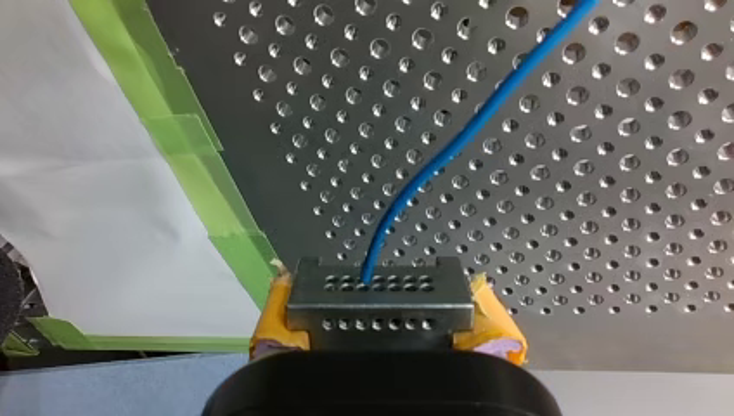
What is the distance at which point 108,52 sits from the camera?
0.274 meters

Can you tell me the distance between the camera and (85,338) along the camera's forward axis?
0.541 meters

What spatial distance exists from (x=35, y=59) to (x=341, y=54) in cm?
18.1

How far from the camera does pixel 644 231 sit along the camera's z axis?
0.900 ft

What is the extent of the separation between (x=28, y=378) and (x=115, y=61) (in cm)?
44.1

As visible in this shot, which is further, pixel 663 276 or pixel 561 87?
pixel 663 276

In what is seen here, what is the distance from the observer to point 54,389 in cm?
55.5

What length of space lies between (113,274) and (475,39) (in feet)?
1.175

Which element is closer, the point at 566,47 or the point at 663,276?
the point at 566,47

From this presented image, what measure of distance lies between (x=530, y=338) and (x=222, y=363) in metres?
0.296

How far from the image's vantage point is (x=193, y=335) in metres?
0.482

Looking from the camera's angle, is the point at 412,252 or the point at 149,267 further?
the point at 149,267

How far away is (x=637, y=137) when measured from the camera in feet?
0.782

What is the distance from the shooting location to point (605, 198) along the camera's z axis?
0.265 meters

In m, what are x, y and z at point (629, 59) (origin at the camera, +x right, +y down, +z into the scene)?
(0.107, -0.067, 0.215)

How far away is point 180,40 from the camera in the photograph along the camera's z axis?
258 mm

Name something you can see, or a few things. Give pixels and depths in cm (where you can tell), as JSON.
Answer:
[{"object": "tabletop", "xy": [624, 226], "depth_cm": 27.7}, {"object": "cable", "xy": [459, 137]}]

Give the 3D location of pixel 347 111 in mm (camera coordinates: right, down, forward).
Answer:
(-11, -56, 264)
